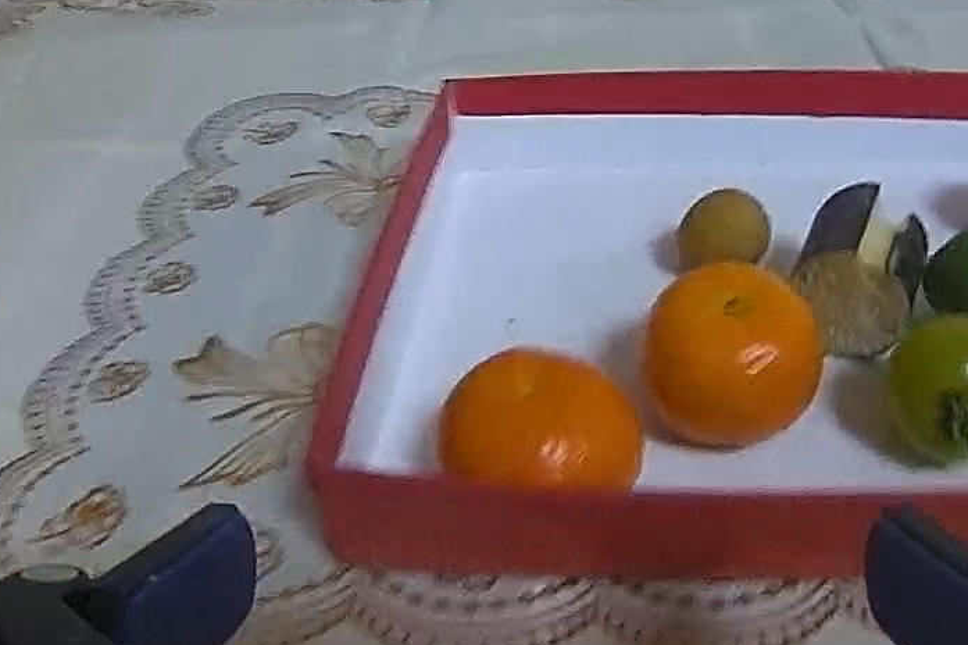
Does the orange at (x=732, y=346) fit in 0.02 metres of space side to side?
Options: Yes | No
No
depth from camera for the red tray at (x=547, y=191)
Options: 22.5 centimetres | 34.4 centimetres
34.4 centimetres
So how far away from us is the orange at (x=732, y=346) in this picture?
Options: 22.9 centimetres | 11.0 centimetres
22.9 centimetres
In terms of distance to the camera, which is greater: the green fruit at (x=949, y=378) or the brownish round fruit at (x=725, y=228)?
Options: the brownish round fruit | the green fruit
the brownish round fruit
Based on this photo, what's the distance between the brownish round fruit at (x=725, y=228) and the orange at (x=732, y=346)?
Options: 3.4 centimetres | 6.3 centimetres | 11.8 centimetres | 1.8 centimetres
6.3 centimetres
